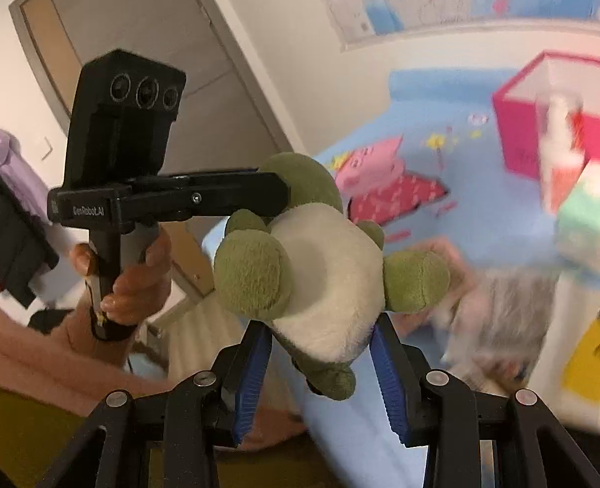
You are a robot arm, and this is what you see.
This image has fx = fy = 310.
When the surface at column 543, row 87 and the surface at column 508, row 333 are compared by camera distance, the farther is the surface at column 543, row 87.
The camera is separated from the surface at column 507, row 149 by 25 cm.
The z-distance from the camera to the surface at column 131, row 224 is 11 cm.
Comparing how far the surface at column 558, row 286 and the surface at column 414, row 242 are from the camera, the farther is the surface at column 414, row 242.
